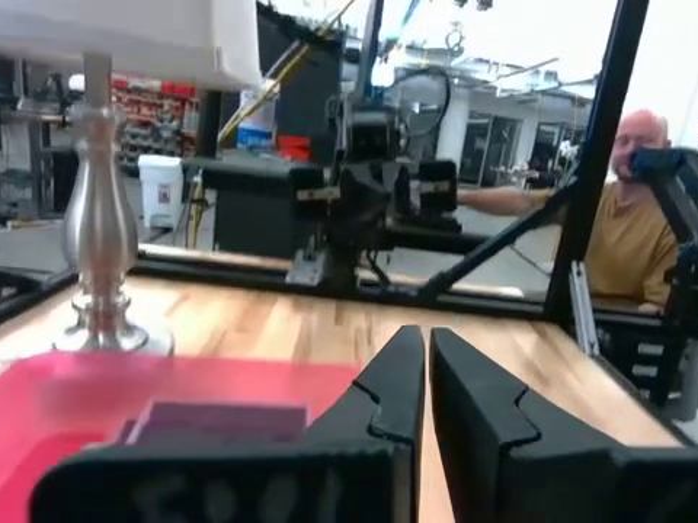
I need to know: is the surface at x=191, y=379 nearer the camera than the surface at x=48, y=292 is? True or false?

true

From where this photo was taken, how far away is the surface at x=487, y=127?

approximately 169.9 in

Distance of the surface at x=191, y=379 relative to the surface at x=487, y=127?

approximately 172.8 in

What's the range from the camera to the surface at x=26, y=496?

approximately 12.4 in

